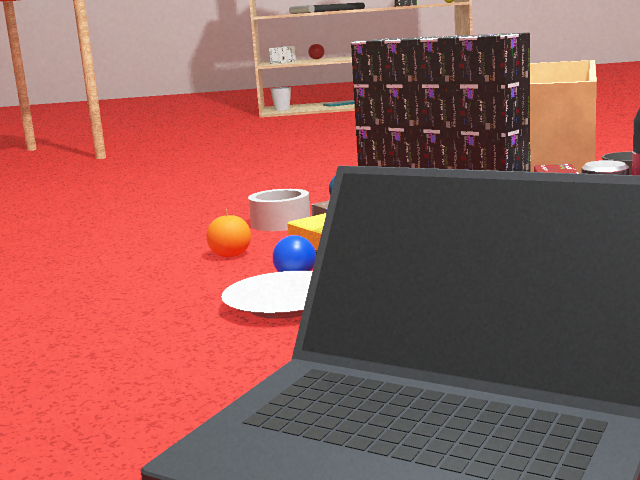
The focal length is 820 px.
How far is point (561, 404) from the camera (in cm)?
65.9
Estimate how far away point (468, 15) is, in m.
2.830
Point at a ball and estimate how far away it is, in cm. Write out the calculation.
Pixel: (294, 254)
Edge pixels: (293, 235), (294, 270)
Size in the image = √((294 − 293)² + (270 − 235)²) = 35 px
Real size ≈ 4.5 cm
Depth = focal length × real size ÷ size in the image = 820 × 4.5 ÷ 35 = 105.4 cm
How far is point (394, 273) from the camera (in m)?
0.766
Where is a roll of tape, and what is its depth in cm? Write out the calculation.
Pixel: (278, 210)
Edge pixels: (249, 210), (309, 210)
Size in the image = 309 − 249 = 60 px
Real size ≈ 9.7 cm
Depth = focal length × real size ÷ size in the image = 820 × 9.7 ÷ 60 = 132.6 cm
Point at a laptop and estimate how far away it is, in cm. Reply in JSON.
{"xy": [450, 338], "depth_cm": 71.9}
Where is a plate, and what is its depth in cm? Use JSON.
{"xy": [270, 294], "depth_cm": 99.9}
